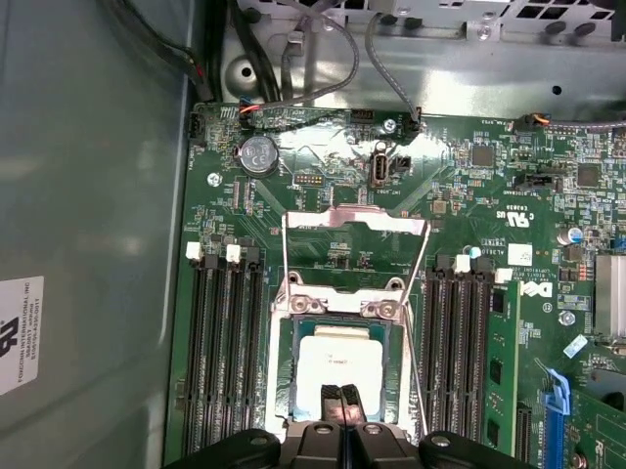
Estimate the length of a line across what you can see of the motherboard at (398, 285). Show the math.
Actual span ≈ 23.1 cm
Endpoints: (178, 282), (619, 290)
Span in the image = √((619 − 178)² + (290 − 282)²) = 441 px
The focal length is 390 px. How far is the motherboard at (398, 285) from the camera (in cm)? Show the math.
Depth = focal length × actual span / span in the image = 390 × 23.1 / 441 = 20.4 cm
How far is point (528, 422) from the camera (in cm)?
19.5
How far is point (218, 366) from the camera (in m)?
0.206
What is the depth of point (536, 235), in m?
0.209
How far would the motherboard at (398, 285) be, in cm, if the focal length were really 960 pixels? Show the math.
Depth = focal length × actual span / span in the image = 960 × 23.1 / 441 = 50.3 cm
